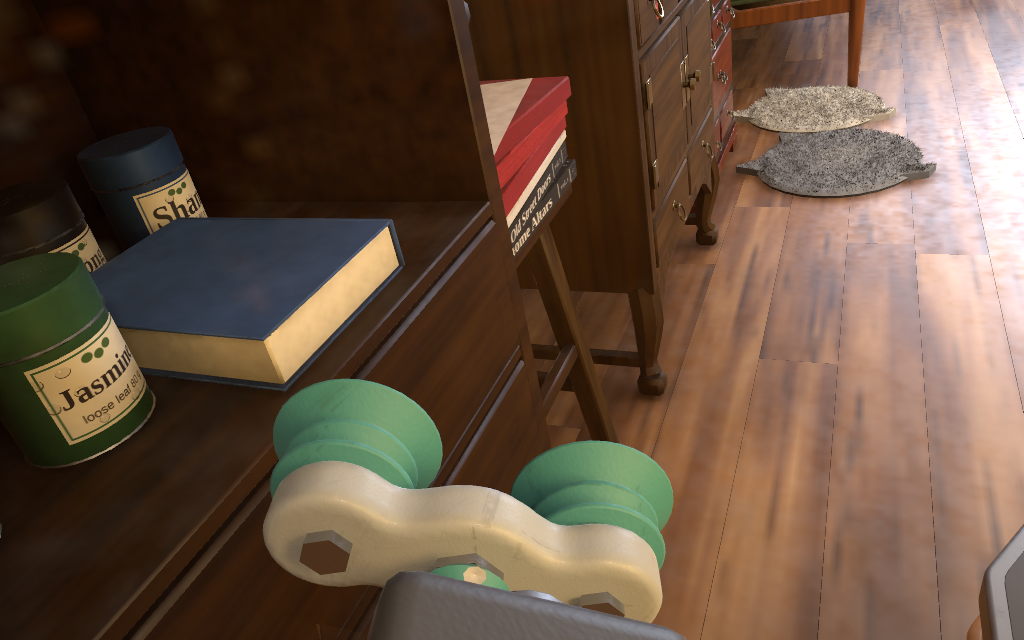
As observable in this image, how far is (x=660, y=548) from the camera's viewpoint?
141 mm

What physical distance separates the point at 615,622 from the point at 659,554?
0.071 m

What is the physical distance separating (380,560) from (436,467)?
0.98 inches

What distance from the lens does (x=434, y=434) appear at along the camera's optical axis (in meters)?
0.145

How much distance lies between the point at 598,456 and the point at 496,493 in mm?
24

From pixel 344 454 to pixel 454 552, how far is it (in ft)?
0.082

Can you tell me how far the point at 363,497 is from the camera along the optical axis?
4.91 inches

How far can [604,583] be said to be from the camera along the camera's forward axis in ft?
0.427

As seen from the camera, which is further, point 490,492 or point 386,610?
point 490,492

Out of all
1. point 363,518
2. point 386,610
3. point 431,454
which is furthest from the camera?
point 431,454

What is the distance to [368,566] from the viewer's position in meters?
0.130

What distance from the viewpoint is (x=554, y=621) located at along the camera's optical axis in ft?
0.237

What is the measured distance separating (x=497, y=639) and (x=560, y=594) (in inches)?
2.62

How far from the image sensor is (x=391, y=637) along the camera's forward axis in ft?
0.218

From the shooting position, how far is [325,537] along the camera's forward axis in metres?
0.124

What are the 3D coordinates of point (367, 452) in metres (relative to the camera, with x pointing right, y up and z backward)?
(-0.025, -0.023, -0.131)

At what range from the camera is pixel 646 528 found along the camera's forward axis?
13.8 cm

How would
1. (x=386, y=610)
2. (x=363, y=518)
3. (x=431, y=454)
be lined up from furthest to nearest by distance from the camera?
(x=431, y=454) > (x=363, y=518) > (x=386, y=610)

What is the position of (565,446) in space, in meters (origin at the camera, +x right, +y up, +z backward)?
(0.010, -0.024, -0.146)

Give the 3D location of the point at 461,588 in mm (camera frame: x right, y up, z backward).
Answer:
(-5, -26, -73)

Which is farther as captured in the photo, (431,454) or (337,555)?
(431,454)

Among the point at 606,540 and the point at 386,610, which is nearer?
the point at 386,610
